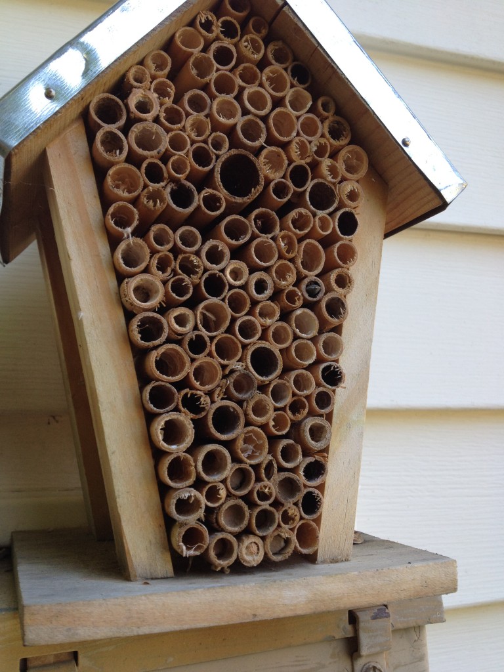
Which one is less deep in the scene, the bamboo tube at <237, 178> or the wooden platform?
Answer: wooden platform
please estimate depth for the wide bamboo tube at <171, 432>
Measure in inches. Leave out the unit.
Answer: 16.3
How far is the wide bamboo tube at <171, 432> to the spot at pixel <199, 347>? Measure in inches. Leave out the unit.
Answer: 1.5
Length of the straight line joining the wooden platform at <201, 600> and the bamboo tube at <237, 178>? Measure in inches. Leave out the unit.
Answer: 7.4
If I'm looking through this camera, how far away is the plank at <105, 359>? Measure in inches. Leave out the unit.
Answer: 15.8
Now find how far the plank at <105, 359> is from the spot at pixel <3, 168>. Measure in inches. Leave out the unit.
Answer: 3.6
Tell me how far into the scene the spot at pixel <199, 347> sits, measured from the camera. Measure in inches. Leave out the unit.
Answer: 16.5
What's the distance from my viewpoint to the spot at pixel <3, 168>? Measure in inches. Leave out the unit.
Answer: 16.0
